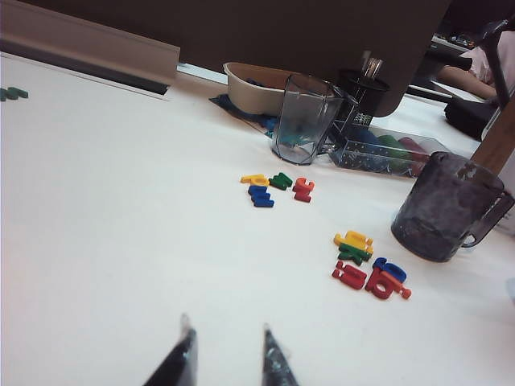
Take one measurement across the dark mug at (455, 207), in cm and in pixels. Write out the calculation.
Actual size ≈ 11.7 cm
Edge pixels: (425, 258), (480, 166)
Apparent size = √((480 - 425)² + (258 - 166)²) = 107 px
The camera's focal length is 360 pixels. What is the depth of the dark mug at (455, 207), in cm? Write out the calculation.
Distance = focal length × actual size / apparent size = 360 × 11.7 / 107 = 39.4 cm
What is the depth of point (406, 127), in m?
0.79
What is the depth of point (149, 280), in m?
0.28
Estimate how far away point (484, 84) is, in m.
1.40
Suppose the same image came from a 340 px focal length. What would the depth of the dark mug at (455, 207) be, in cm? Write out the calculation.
Distance = focal length × actual size / apparent size = 340 × 11.7 / 107 = 37.2 cm
